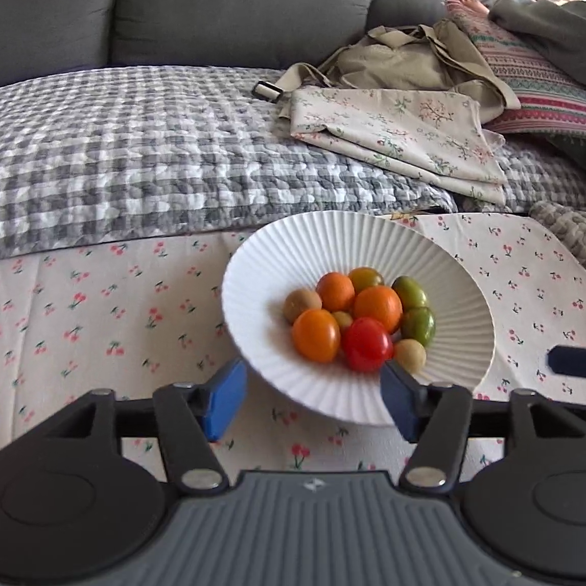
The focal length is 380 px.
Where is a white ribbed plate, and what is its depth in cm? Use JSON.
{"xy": [294, 251], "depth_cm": 32.8}
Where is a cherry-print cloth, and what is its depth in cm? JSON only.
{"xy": [13, 338], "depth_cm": 23.9}
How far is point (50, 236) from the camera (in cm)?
30.4
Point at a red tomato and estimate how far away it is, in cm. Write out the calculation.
Location: (365, 343)
Opposite edges: (358, 318), (375, 370)
Span in pixels = √((375 − 358)² + (370 − 318)²) = 55 px
Real span ≈ 3.8 cm
Depth = focal length × real span / span in pixels = 380 × 3.8 / 55 = 26.3 cm
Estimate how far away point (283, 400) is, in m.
0.25
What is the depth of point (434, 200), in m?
0.42
